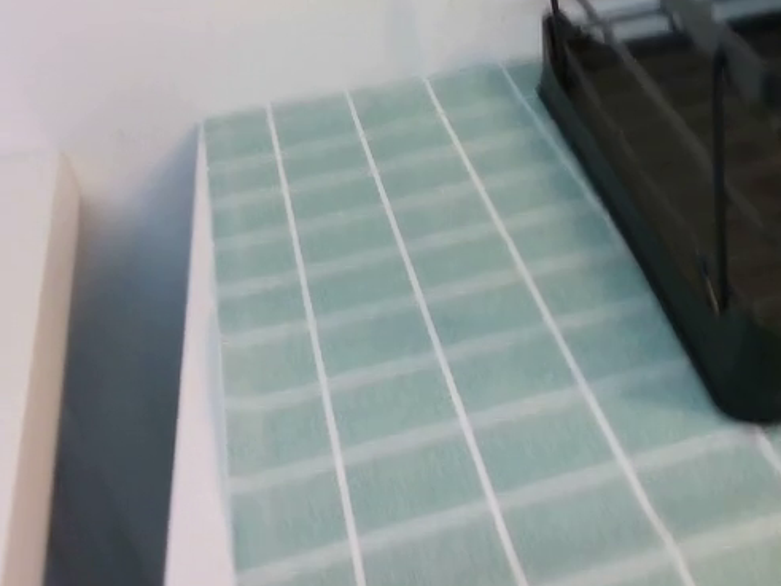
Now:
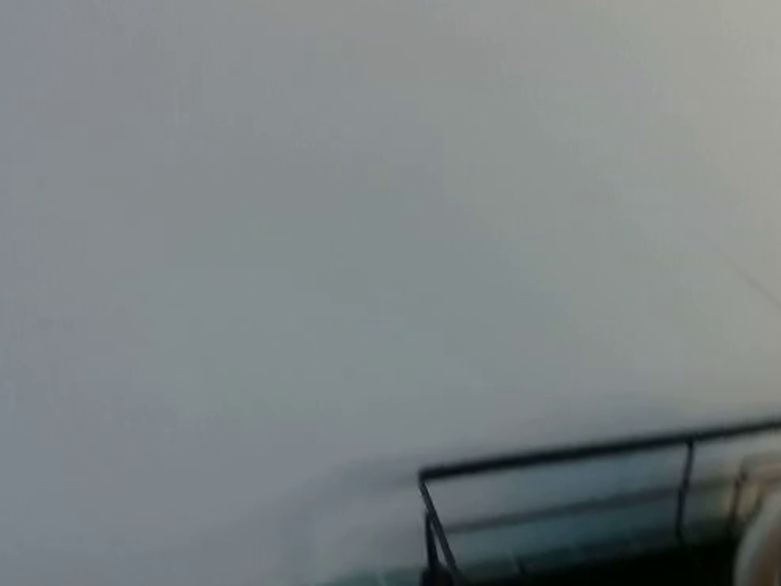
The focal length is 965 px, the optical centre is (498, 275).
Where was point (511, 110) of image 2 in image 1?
out of view
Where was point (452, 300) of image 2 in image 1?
out of view
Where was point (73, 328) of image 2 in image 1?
out of view
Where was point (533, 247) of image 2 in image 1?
out of view
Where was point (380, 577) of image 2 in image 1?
[497, 61]
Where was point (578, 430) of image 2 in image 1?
out of view
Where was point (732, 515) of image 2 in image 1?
out of view
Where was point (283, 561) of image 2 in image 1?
[384, 31]
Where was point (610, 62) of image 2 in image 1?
out of view
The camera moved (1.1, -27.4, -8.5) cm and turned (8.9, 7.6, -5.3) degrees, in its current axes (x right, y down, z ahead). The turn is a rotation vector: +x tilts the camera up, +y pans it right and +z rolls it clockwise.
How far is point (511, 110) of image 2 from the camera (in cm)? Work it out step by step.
Match in image 1: out of view, so can't triangulate
Depth: about 56.7 cm
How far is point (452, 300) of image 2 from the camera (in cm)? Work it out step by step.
Match in image 1: out of view, so can't triangulate
Depth: about 62.1 cm
